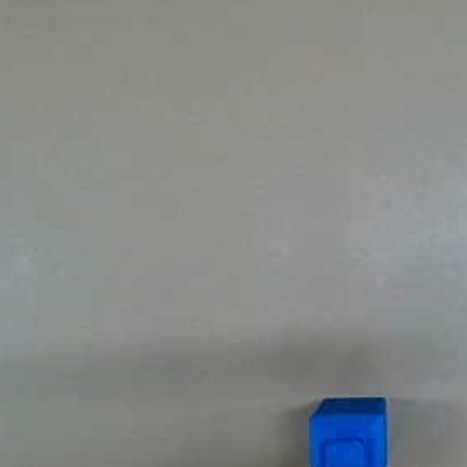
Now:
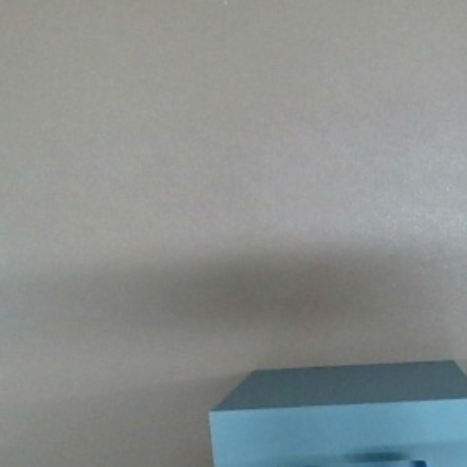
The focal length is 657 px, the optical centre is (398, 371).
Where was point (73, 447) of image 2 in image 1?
[443, 274]
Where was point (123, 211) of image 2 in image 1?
out of view
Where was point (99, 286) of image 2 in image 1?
out of view
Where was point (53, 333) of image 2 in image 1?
[440, 198]
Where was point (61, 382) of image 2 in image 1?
[441, 230]
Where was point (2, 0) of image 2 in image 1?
out of view
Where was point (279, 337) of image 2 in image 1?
out of view
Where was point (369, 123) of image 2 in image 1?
out of view
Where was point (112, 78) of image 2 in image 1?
out of view
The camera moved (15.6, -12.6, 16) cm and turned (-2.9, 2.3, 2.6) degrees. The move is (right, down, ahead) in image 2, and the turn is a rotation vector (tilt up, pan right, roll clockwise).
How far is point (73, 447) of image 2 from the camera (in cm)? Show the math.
In image 1: (443, 274)
Lens distortion: small
With the camera's turn undone = (443, 274) rotated by (2.9, -2.3, -2.6) degrees = (412, 239)
Shift in x = 412 - 73 = 339 px
Pixels from centre = 412 - 398 = 14 px
Depth = (focal length * move right - pixels from centre * move ahead) / shift = (657 * 15.6 - 14 * 16) / 339 = (10249.2 - 224) / 339 = 10025.2 / 339 = 29.6 cm
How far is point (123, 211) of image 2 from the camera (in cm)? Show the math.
In image 1: out of view, so can't triangulate
Depth by eye ~ 27.8 cm
